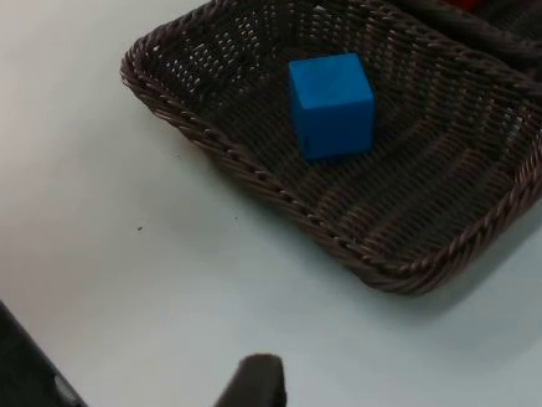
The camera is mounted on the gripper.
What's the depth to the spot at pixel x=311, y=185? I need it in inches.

20.4 in

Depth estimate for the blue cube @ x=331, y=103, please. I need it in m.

0.493 m

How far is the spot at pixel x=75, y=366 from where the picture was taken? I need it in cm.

45.2 cm

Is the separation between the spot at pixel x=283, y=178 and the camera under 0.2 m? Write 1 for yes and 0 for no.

0

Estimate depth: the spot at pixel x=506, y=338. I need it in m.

0.442 m

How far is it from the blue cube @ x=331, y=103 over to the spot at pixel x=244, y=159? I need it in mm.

71 mm

